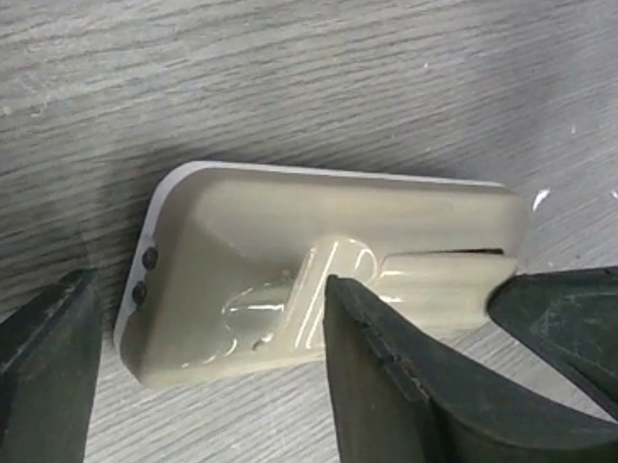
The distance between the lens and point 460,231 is 7.9 inches.
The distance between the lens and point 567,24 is 9.8 inches.
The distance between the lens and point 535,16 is 9.2 inches.
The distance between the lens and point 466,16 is 8.2 inches.
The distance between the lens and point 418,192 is 7.3 inches.
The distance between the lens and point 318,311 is 6.7 inches.
